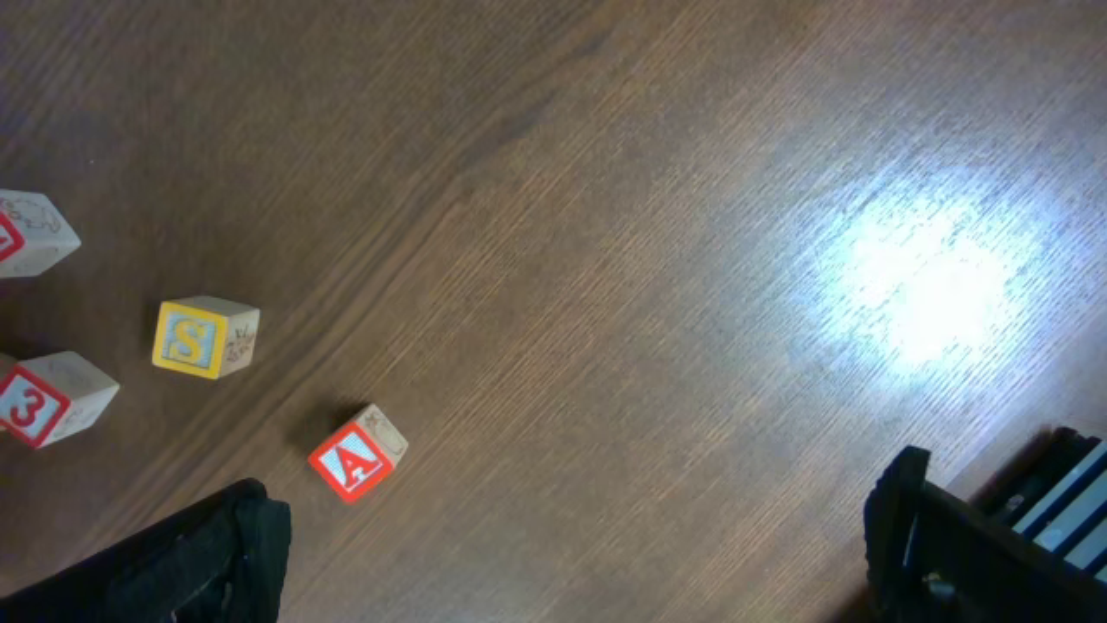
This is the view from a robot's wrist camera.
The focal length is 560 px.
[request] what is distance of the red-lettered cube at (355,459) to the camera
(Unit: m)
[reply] 0.262 m, roughly.
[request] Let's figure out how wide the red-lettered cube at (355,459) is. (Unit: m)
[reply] About 0.039 m, judging by the image.
